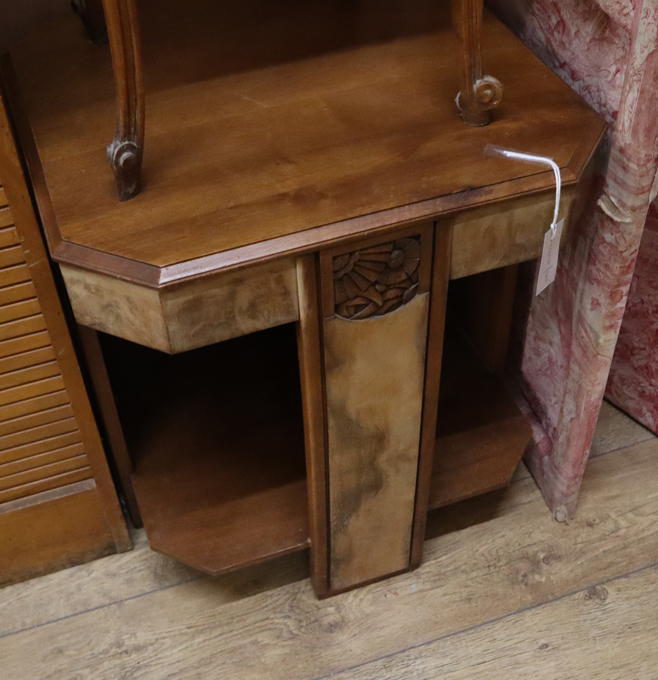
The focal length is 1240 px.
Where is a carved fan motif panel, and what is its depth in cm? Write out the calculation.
Position in the image: (376, 279)
Edge pixels: (334, 304), (419, 252)
Span in pixels = √((419 - 334)² + (304 - 252)²) = 100 px
True span ≈ 10.2 cm
Depth = focal length × true span / span in pixels = 1240 × 10.2 / 100 = 126.5 cm
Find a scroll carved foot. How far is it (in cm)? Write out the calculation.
Position in the image: (126, 167)
Edge pixels: (122, 140), (129, 199)
Span in pixels = √((129 - 122)² + (199 - 140)²) = 59 px
True span ≈ 5.9 cm
Depth = focal length × true span / span in pixels = 1240 × 5.9 / 59 = 124.0 cm
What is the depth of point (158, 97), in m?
1.396
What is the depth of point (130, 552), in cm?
166.7
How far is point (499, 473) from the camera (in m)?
1.595
